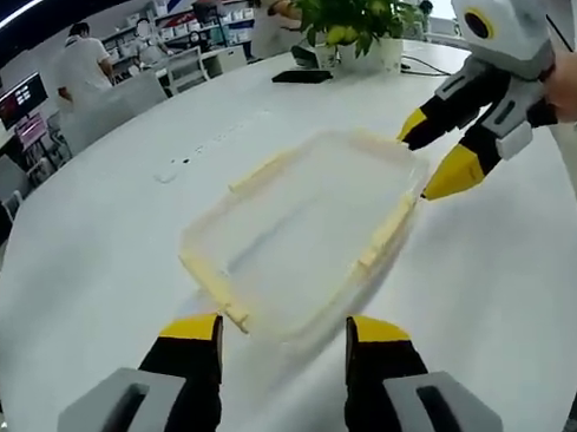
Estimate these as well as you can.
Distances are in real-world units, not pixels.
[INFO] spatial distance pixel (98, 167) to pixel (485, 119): 27.5 inches
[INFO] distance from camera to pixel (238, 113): 19.6 inches
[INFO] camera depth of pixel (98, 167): 18.6 inches
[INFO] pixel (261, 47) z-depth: 51.3 inches
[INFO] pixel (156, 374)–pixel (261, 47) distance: 65.6 inches
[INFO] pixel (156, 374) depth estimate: 2.3 inches
